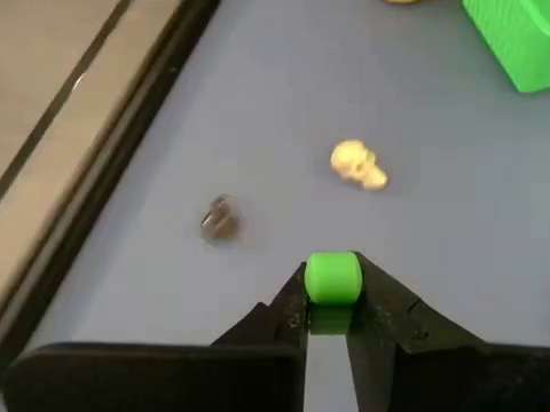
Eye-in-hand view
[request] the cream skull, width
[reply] 2.2 cm
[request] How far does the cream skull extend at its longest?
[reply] 3.6 cm
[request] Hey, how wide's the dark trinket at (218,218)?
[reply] 2.1 cm
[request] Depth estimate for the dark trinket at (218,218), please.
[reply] 21.5 cm
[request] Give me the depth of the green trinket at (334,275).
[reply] 8.5 cm
